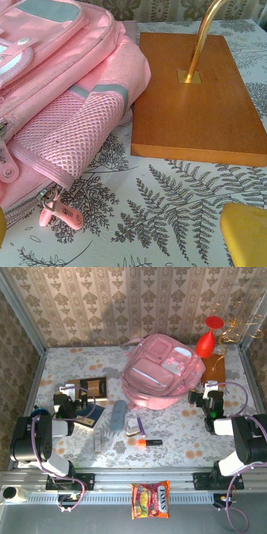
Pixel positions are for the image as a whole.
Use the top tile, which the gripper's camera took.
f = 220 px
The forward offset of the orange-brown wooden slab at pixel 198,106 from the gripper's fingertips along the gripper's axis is 14.0 centimeters.
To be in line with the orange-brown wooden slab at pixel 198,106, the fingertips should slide 8.8 centimeters to the right.
